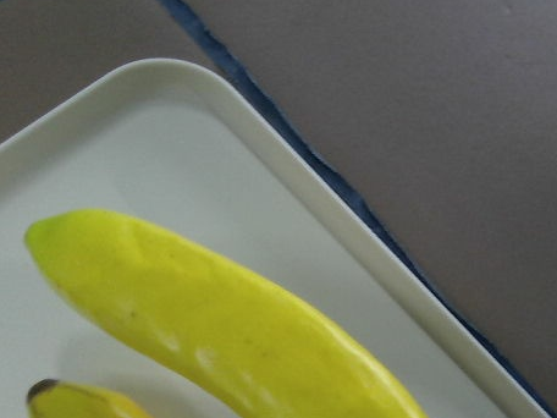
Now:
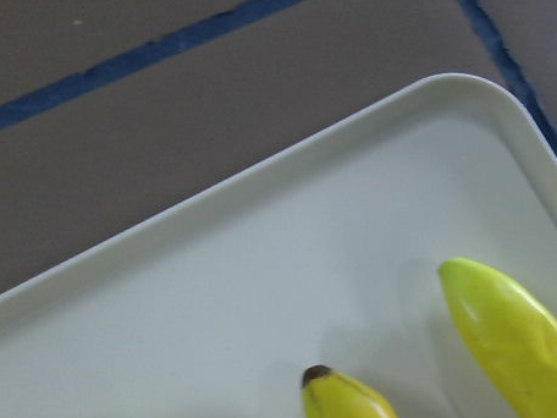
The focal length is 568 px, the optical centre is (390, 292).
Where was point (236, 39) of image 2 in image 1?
out of view
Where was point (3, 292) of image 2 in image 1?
out of view
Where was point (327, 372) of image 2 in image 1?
[53, 384]
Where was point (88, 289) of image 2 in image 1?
out of view
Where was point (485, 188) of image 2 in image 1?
[208, 167]
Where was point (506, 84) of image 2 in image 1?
[212, 64]
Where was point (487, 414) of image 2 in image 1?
hidden
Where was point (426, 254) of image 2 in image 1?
hidden
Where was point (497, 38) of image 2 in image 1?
[196, 22]
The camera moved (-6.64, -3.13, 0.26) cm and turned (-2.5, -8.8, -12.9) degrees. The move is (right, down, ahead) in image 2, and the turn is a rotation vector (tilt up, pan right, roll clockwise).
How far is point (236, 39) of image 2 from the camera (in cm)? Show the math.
In image 1: out of view, so can't triangulate
Estimated depth ≈ 24.5 cm
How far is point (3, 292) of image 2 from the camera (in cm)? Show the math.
In image 1: out of view, so can't triangulate
Estimated depth ≈ 22.4 cm
